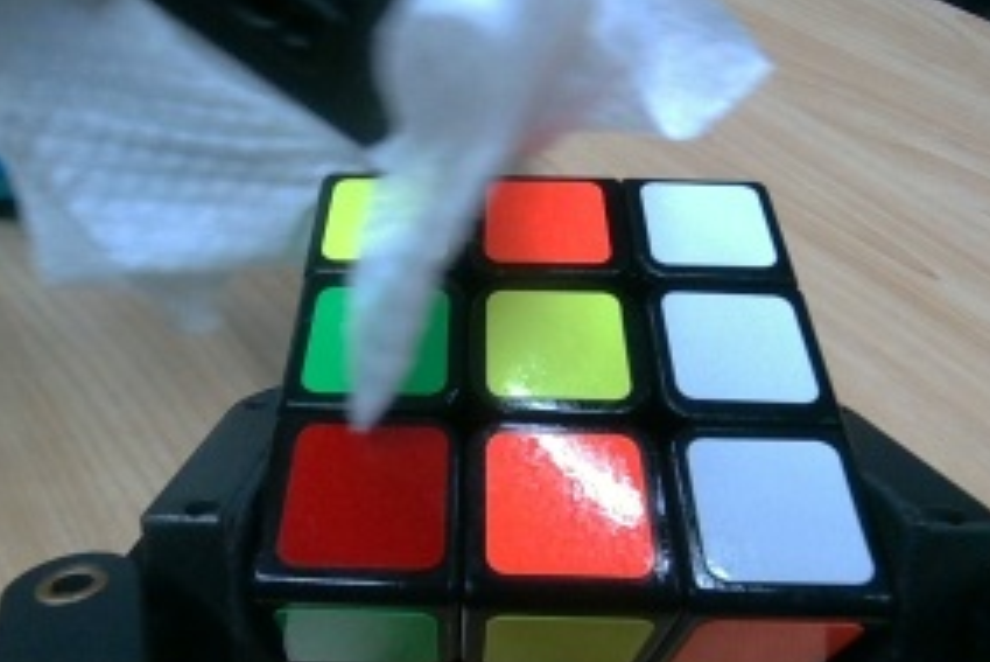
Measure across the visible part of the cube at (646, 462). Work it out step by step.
Real size ~ 5.5 cm
Edge pixels: (274, 462), (851, 462)
Size in pixels = 851 - 274 = 577 px
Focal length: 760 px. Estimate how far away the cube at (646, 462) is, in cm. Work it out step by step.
Depth = focal length * real size / size in pixels = 760 * 5.5 / 577 = 7.2 cm
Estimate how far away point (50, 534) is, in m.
0.17
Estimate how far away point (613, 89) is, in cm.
11.4
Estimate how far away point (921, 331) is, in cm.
22.4
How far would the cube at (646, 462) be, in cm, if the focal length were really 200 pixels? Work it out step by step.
Depth = focal length * real size / size in pixels = 200 * 5.5 / 577 = 1.9 cm
